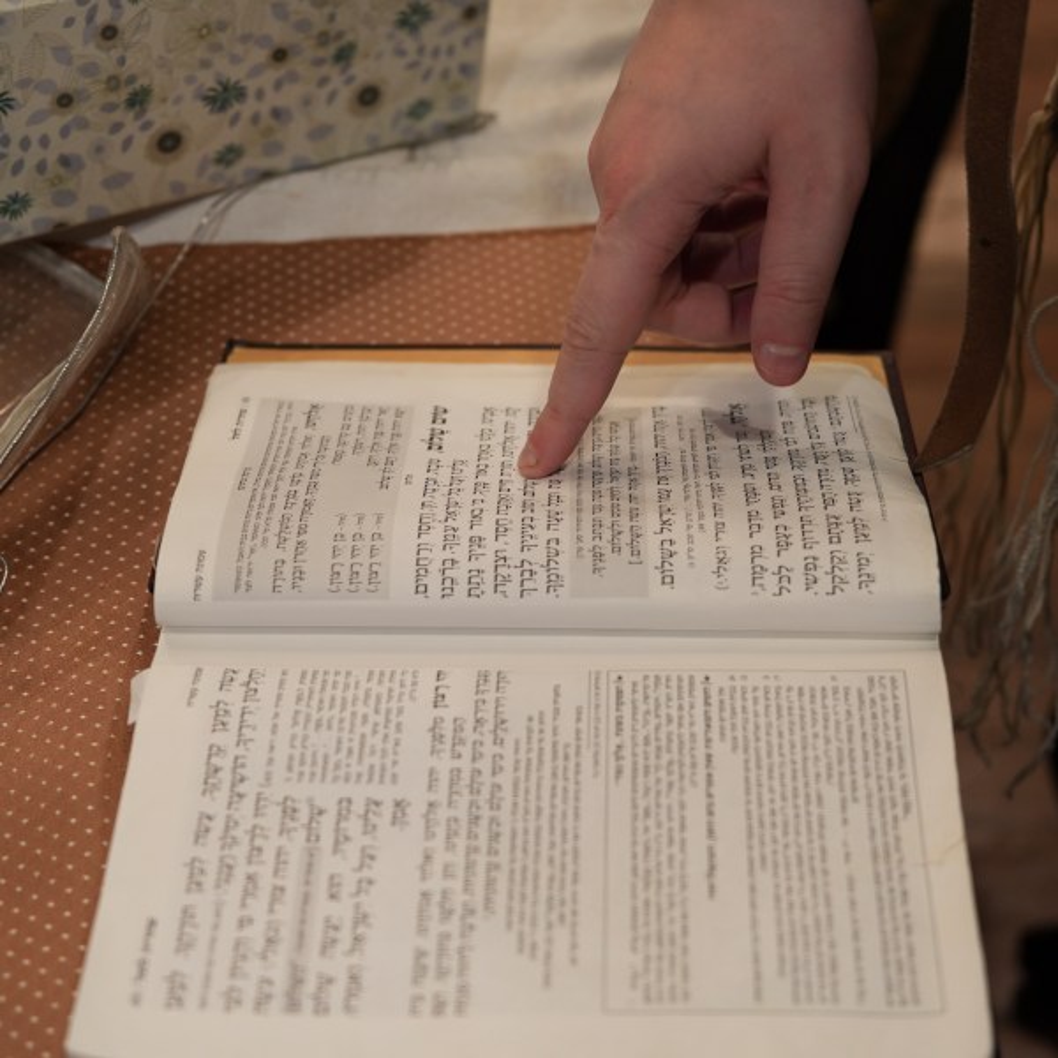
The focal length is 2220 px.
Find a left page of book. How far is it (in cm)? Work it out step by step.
Pixel: (563, 538)
Endpoints: (177, 496), (928, 517)
Apparent size = sqrt((928 - 177)**2 + (517 - 496)**2) = 751 px
True size ~ 21.3 cm
Depth = focal length * true size / apparent size = 2220 * 21.3 / 751 = 63.0 cm
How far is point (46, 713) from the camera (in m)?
0.631
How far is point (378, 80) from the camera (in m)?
0.766
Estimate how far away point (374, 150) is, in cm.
78.6
